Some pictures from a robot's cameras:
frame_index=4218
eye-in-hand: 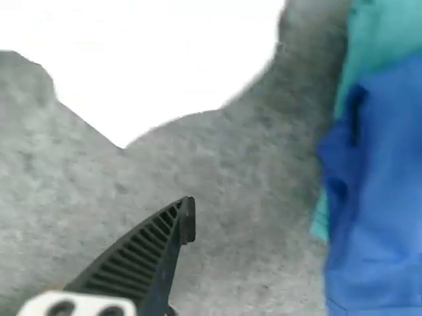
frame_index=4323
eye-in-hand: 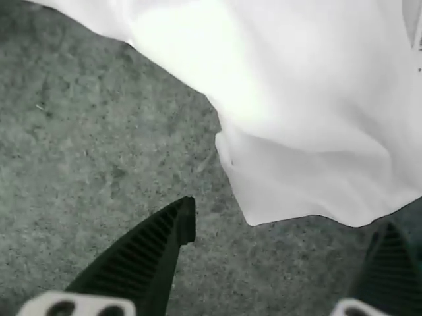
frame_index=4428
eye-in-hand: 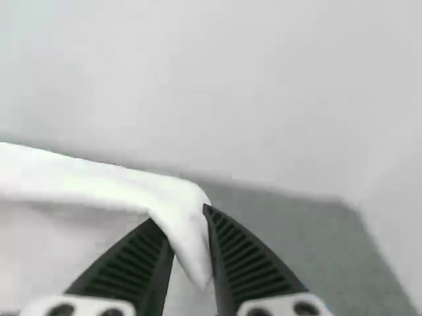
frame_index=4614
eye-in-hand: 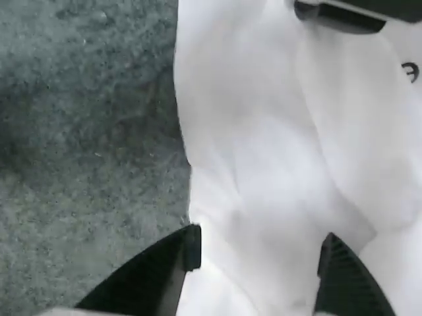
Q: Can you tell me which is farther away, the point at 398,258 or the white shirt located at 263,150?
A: The point at 398,258
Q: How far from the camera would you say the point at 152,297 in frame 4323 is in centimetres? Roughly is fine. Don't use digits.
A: Eight centimetres
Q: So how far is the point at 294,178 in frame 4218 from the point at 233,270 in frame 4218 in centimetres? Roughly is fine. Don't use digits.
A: Nine centimetres
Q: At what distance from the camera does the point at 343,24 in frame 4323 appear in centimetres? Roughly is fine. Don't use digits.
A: Fourteen centimetres
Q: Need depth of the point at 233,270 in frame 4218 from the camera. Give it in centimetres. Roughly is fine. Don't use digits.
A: Twenty-three centimetres
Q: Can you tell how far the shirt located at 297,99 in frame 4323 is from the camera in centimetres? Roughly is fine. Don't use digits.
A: Fifteen centimetres
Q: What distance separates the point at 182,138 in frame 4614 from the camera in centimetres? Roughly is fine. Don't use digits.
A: Eighteen centimetres
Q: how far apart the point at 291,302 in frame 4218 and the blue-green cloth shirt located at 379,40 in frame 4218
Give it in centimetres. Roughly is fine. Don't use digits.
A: Twenty centimetres
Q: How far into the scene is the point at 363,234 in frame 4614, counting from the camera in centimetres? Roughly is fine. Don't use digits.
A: Twenty centimetres
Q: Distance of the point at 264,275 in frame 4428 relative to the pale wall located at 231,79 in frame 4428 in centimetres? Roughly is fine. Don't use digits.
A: Forty-two centimetres
